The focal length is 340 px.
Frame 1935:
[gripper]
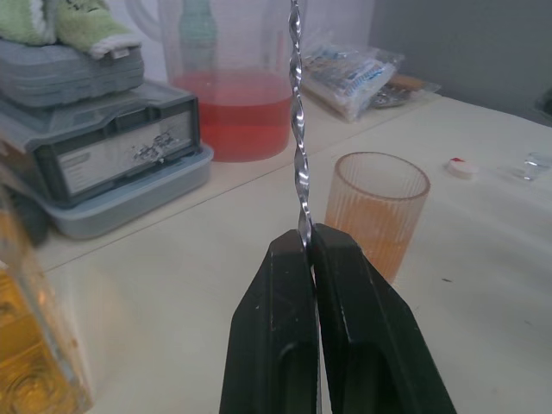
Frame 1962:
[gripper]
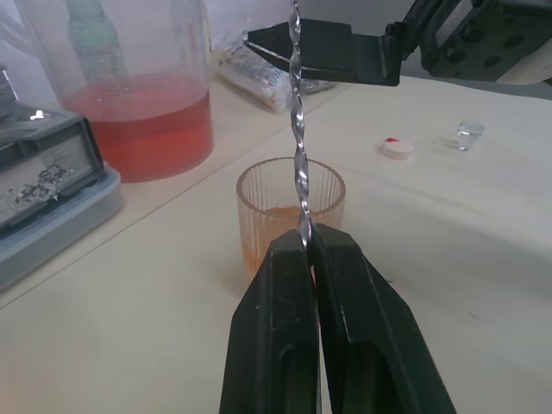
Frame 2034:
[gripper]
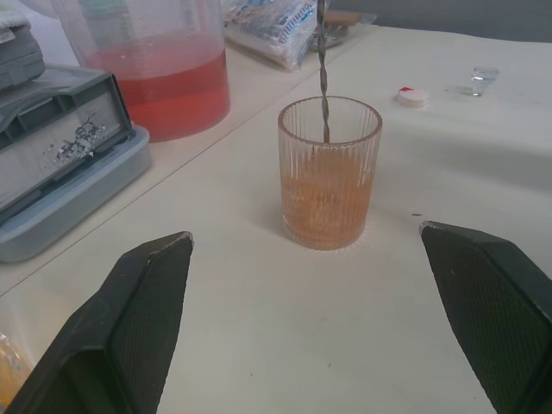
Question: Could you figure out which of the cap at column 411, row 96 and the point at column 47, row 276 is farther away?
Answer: The cap at column 411, row 96, I'd say.

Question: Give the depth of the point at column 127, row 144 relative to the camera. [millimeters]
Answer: It's roughly 326 mm from the lens.

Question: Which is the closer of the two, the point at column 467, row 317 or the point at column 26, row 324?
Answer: Should be the point at column 467, row 317.

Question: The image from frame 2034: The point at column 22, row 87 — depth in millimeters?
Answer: Approximately 290 mm.

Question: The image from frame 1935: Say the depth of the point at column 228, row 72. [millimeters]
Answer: I'd estimate 366 mm.

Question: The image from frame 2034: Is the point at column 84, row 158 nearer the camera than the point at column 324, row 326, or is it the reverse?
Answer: The nearer one is the point at column 324, row 326.

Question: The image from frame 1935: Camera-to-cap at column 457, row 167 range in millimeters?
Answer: 435 mm from the camera.

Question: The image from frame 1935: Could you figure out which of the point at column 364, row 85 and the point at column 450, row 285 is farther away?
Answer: I'd go with the point at column 364, row 85.

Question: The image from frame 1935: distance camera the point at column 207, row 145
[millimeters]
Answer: The camera is 389 mm from the point at column 207, row 145.

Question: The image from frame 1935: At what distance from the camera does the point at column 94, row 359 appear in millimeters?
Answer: It's about 214 mm away.

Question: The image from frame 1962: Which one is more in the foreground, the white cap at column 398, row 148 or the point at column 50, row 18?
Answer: The point at column 50, row 18 is closer to the camera.

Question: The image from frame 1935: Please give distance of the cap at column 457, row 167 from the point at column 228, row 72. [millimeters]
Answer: They're about 309 mm apart.

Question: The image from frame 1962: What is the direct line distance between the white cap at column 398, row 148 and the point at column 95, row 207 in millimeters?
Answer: 339 mm

